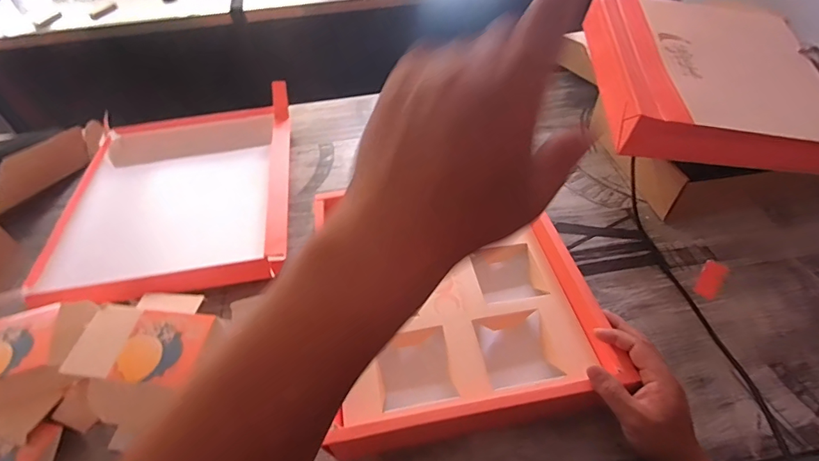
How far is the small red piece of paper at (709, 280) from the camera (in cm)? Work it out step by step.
Edges: (719, 262), (703, 297)
Real span ≈ 5.2 cm
Apparent span = √((719 - 703)² + (297 - 262)²) = 38 px
Focal length ≈ 430 px
Distance = focal length × real span / apparent span = 430 × 5.2 / 38 = 58.8 cm
